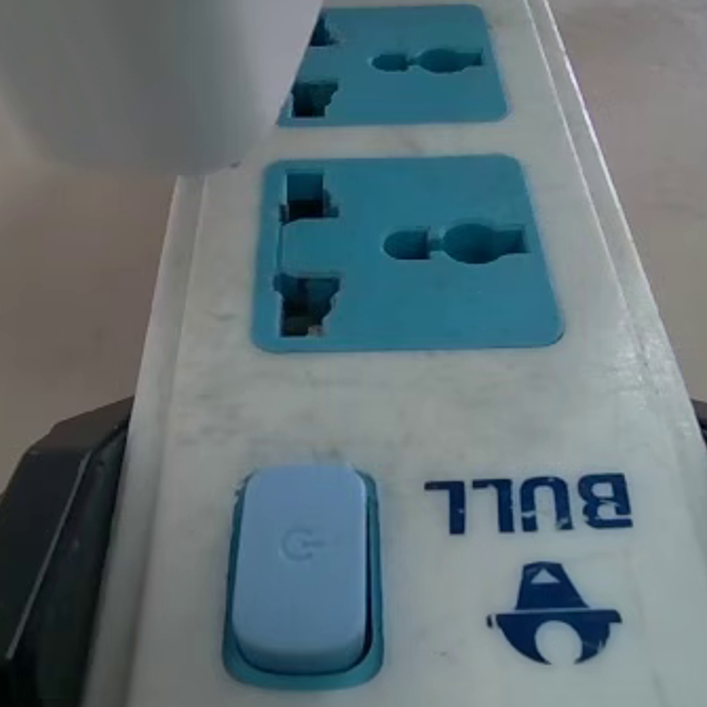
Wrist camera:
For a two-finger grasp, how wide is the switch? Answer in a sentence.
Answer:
A gripper closing on the switch needs an opening of about 1.1 cm.
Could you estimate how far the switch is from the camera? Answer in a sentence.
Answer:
The range from the camera to the switch is 6.8 cm.
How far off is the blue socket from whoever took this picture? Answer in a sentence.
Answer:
From the viewpoint of this photo, the blue socket is 9.9 cm away.
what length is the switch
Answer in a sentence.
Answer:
Physically, the switch is about 1.7 cm in length.
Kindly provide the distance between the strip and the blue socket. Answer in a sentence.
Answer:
The direct distance between the strip and the blue socket works out to 2.2 cm.
